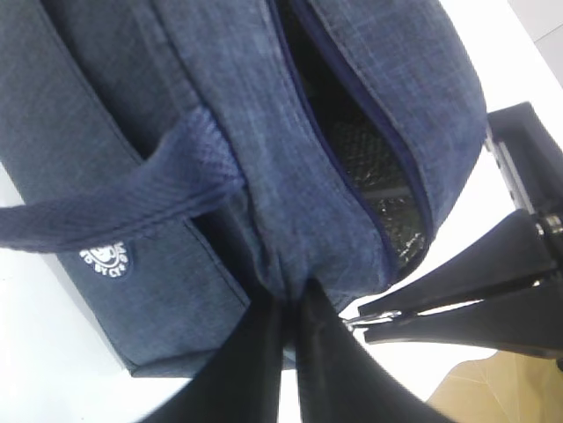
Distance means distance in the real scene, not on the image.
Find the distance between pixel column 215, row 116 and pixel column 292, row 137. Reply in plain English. roughly 2 cm
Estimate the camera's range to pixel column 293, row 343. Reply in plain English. Roughly 11 cm from the viewpoint.
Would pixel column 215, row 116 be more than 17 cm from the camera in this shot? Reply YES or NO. NO.
